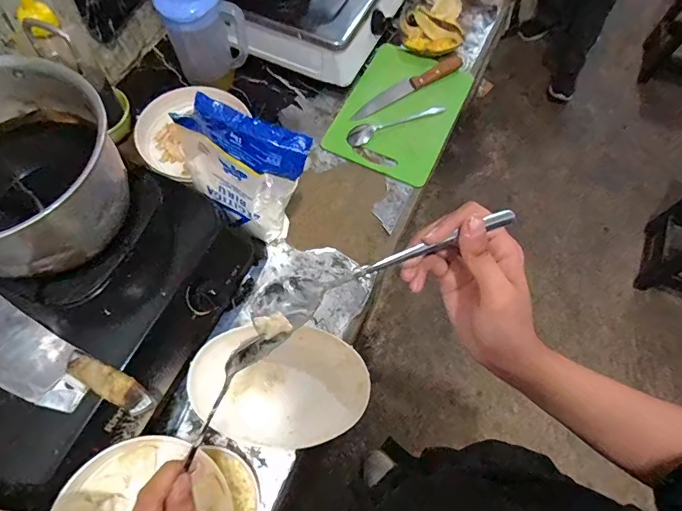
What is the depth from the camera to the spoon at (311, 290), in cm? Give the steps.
Edges: (285, 319), (510, 209)
Real size parallel to the image plane: about 18.4 cm
Apparent size = sqrt((510 - 285)^2 + (319 - 209)^2) = 250 px
Focal length: about 430 px
Depth = focal length * real size / apparent size = 430 * 18.4 / 250 = 31.6 cm
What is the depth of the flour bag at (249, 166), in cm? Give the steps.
Edges: (169, 114), (303, 171)
Real size parallel to the image plane: about 19.9 cm
Apparent size = sqrt((303 - 169)^2 + (171 - 114)^2) = 146 px
Depth = focal length * real size / apparent size = 430 * 19.9 / 146 = 58.6 cm
